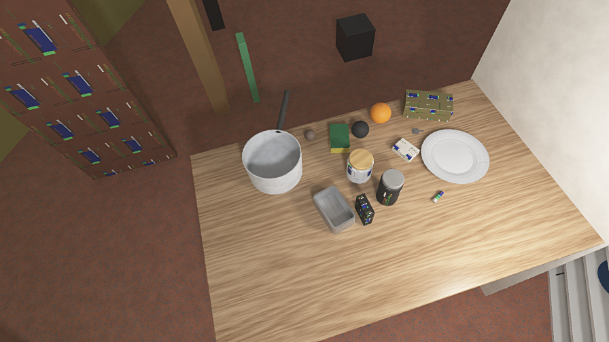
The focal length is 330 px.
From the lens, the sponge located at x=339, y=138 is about 1201 mm away.
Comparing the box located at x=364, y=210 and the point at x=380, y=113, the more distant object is the point at x=380, y=113.
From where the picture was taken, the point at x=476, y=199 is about 1089 mm away.
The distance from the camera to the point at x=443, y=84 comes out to 2534 mm.
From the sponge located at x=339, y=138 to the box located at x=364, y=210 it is 320 mm.
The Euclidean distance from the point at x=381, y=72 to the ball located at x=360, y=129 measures 1640 mm.
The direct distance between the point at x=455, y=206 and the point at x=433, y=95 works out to 445 mm.
